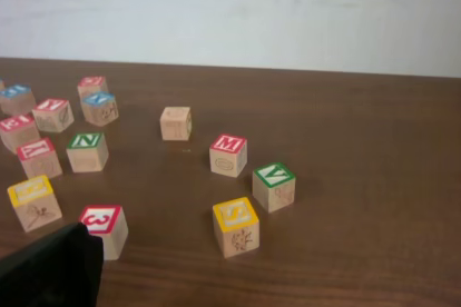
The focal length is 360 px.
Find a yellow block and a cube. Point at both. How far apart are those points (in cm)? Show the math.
Yellow block: pixel (235, 215), depth ~ 28.9 cm
Cube: pixel (32, 198), depth ~ 30.1 cm
Difference in the image plane ~ 17.2 cm
Depth difference = 30.1 - 28.9 = 1.2 cm
Distance = sqrt(difference in the image plane**2 + depth difference**2) = sqrt(17.2**2 + 1.2**2) = 17.2 cm
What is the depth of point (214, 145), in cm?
37.5
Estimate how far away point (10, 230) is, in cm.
30.9
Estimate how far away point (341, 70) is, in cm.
61.7
